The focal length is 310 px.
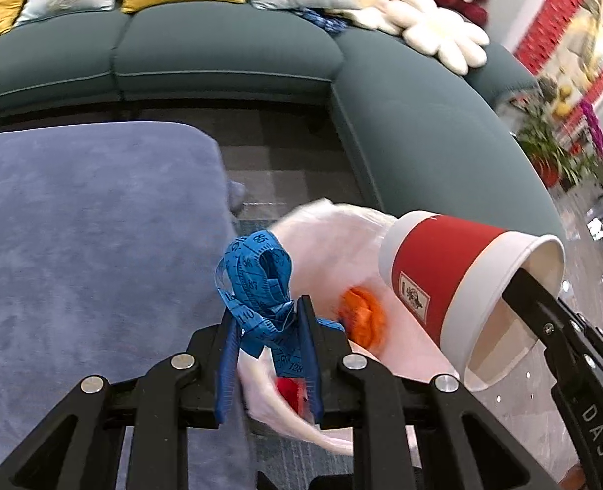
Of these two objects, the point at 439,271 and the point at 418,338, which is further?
the point at 418,338

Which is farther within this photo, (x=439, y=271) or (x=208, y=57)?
(x=208, y=57)

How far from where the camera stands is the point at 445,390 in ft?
0.217

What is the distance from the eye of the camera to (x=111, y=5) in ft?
2.128

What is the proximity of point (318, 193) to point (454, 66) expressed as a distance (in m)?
0.829

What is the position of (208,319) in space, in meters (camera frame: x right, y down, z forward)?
(-0.097, 0.081, 0.309)

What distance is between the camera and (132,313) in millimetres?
283

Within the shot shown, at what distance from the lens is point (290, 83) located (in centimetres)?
85.6

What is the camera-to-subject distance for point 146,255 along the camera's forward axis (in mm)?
319

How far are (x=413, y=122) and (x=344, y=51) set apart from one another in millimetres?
392

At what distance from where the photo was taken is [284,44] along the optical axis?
2.543 ft

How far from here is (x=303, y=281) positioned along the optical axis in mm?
420

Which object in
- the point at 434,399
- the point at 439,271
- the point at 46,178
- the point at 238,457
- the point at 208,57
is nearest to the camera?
the point at 434,399

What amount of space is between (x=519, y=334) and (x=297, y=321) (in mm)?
115

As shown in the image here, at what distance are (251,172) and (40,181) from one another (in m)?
0.734

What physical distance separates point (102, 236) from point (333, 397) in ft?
1.136

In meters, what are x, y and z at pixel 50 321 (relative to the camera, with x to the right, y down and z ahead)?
(-0.271, 0.092, 0.243)

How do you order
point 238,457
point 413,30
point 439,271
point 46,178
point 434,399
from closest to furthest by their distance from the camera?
point 434,399 → point 439,271 → point 238,457 → point 46,178 → point 413,30

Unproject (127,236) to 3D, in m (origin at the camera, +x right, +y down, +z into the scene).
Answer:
(-0.207, -0.008, 0.322)

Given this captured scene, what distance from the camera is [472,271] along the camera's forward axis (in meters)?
0.098

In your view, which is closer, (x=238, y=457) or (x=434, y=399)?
(x=434, y=399)

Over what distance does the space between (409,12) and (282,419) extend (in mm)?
1477

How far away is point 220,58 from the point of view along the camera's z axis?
725 millimetres
